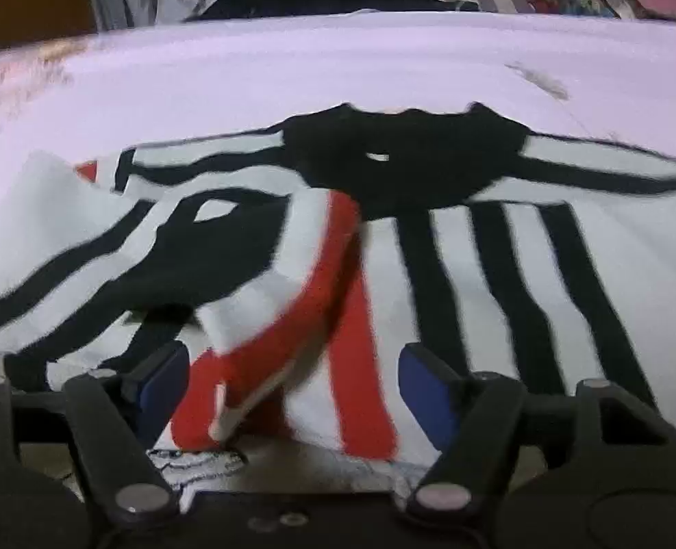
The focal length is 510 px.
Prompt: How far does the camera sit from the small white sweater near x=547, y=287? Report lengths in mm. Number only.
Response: 216

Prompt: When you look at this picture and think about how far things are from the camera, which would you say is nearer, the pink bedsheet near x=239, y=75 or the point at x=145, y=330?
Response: point at x=145, y=330

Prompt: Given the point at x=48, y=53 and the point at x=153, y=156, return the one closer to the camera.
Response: point at x=153, y=156

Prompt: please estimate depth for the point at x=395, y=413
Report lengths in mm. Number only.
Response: 186

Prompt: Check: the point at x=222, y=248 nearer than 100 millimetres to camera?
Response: No.

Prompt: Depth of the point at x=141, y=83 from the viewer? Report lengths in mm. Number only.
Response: 423

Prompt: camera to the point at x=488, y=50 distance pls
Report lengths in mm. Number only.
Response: 390

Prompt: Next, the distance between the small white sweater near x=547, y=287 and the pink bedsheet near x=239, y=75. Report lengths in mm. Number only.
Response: 312

